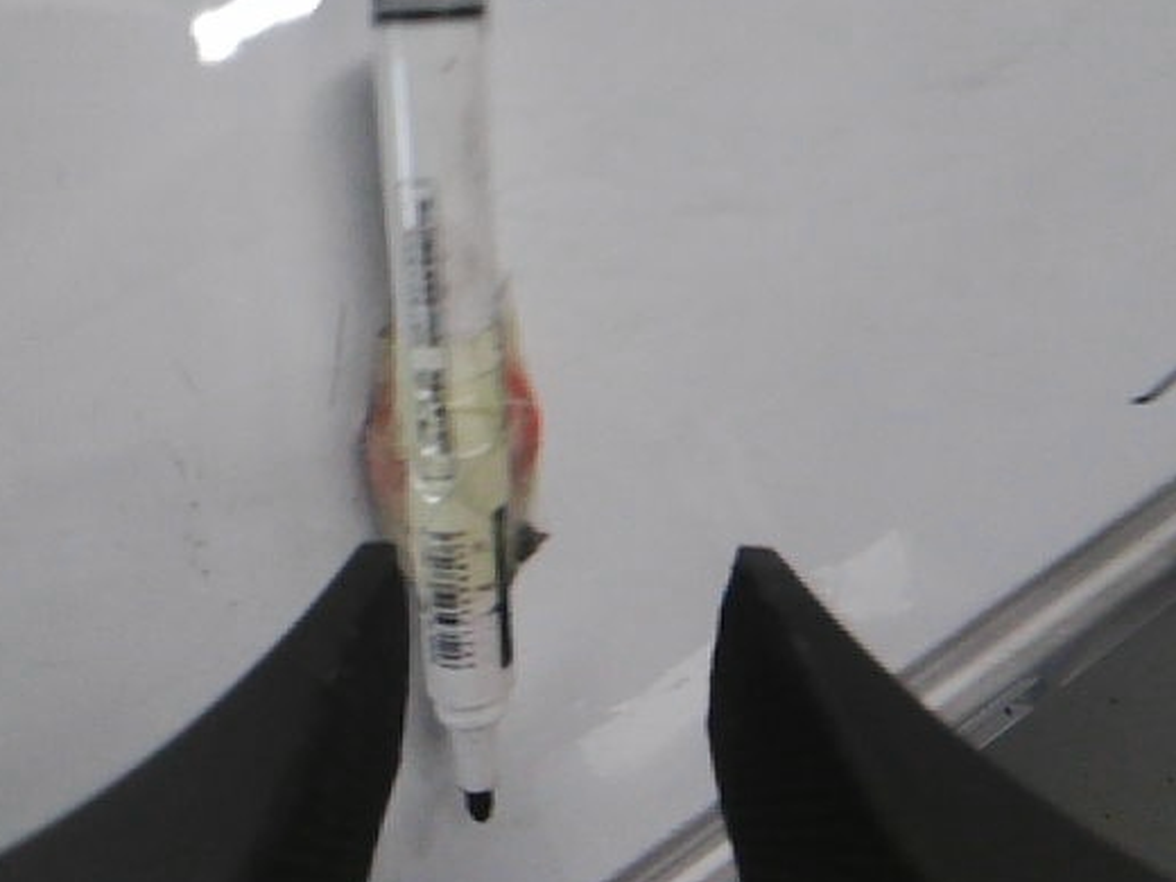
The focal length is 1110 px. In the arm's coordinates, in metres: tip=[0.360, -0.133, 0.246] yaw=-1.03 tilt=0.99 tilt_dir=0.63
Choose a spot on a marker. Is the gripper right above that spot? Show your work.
Marker: at (455, 414)
Where the gripper would land: (623, 865)
Offset right in the picture ≈ -0.018 m
Offset up in the picture ≈ 0.041 m
Picture right, in the arm's axes = (cos(yaw), sin(yaw)) = (cos(-1.03), sin(-1.03)) = (0.515, -0.857)
Picture up, in the arm's axes = (-sin(yaw), cos(yaw)) = (0.857, 0.515)
Move = offset right × picture right + offset up × picture up = -0.018 × (0.515, -0.857) + 0.041 × (0.857, 0.515) = (0.026, 0.037) m
Goal = tip + move = (0.360, -0.133) + (0.026, 0.037) = (0.386, -0.096) m
Length of the move = √(0.026² + 0.037²) = 0.045 m
Lined up (within 0.02 m)? 0.045 ≥ 0.02, so no
